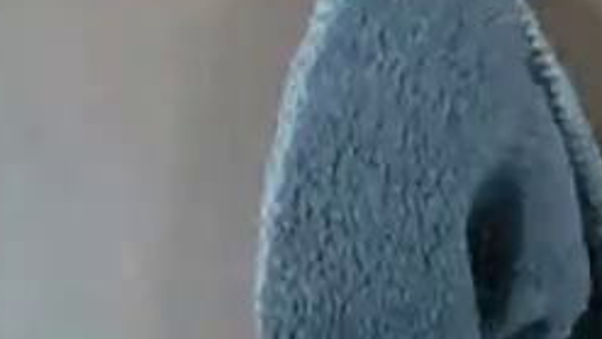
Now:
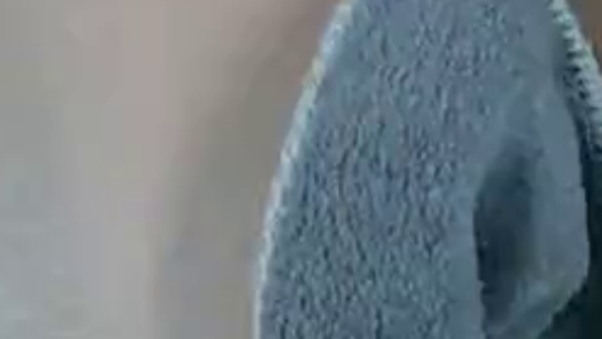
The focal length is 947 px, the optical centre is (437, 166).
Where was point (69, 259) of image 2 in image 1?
out of view
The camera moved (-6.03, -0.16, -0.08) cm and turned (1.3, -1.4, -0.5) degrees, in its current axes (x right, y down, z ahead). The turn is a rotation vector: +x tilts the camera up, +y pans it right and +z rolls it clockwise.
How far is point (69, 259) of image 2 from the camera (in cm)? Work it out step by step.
Match in image 1: out of view, so can't triangulate
Depth by eye ~ 16.9 cm
